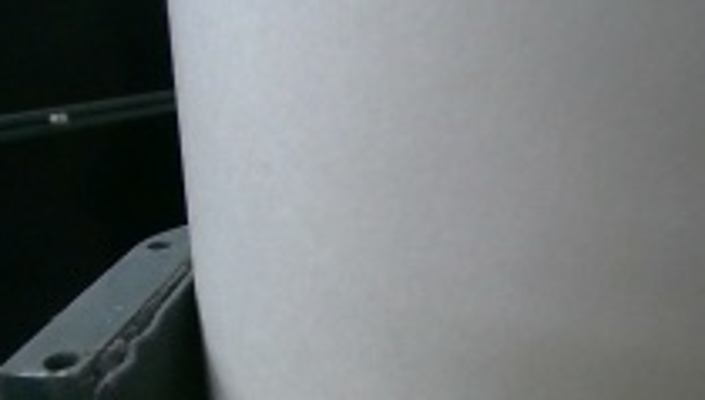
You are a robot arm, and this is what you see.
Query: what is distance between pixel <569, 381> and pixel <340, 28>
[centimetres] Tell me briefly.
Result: The distance separating pixel <569, 381> and pixel <340, 28> is roughly 3.3 cm.
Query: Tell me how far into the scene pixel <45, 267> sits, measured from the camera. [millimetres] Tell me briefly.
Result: Looking through the camera, pixel <45, 267> is about 1328 mm away.
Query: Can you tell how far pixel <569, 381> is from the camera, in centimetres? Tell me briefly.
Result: The range from the camera to pixel <569, 381> is 5.7 cm.
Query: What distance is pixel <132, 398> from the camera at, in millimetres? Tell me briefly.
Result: Measured from the camera, pixel <132, 398> is 73 mm away.
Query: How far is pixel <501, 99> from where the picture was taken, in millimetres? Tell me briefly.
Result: The camera sees pixel <501, 99> at a depth of 53 mm.
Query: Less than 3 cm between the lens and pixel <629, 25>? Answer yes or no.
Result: no
